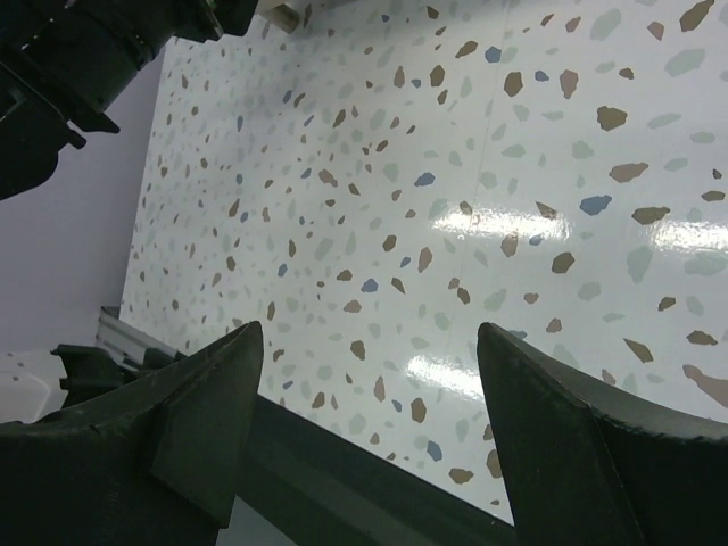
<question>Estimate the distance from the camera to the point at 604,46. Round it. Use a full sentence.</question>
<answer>In this image, the depth of the point at 604,46 is roughly 11 inches.</answer>
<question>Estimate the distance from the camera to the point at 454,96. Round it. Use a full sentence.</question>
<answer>In this image, the depth of the point at 454,96 is roughly 14 inches.</answer>
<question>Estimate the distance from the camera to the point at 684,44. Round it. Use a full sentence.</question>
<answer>In this image, the depth of the point at 684,44 is roughly 10 inches.</answer>
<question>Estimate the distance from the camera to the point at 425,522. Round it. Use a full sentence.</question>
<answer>In this image, the depth of the point at 425,522 is roughly 13 inches.</answer>
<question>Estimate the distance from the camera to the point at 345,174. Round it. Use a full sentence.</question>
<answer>In this image, the depth of the point at 345,174 is roughly 17 inches.</answer>
